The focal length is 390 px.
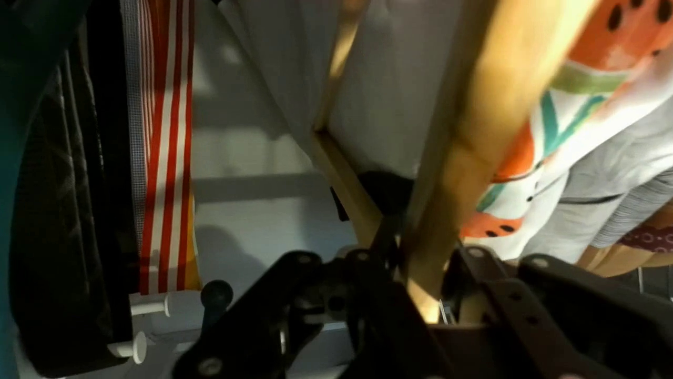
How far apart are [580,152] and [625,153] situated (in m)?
0.017

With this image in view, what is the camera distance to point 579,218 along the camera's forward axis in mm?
194

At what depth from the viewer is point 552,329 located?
0.273ft

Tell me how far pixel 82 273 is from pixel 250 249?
0.313 m

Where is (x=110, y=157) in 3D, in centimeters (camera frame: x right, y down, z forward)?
(-18.5, -2.9, 31.1)

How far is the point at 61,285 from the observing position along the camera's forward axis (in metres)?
0.192

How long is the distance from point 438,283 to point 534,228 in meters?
0.094

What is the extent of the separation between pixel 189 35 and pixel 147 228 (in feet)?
0.621

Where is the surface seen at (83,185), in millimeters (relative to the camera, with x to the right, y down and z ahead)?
(-139, -4, 211)

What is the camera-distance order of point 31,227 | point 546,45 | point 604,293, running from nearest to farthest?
1. point 546,45
2. point 604,293
3. point 31,227

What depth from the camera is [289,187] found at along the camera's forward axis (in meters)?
0.506

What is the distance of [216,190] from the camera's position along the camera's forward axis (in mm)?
487

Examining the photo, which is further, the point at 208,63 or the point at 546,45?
the point at 208,63

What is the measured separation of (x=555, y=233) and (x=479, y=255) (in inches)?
4.12

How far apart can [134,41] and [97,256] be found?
0.610ft

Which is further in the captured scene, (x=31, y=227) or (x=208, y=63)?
(x=208, y=63)

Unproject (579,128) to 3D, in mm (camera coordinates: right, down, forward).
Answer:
(99, -26, 159)

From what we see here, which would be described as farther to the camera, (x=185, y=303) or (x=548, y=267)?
(x=185, y=303)

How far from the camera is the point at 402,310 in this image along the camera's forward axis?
0.300 ft

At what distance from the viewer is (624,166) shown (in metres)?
0.171

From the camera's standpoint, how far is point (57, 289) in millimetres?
191

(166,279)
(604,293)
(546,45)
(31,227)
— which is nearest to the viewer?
(546,45)

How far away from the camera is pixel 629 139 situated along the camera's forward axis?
16.2 centimetres
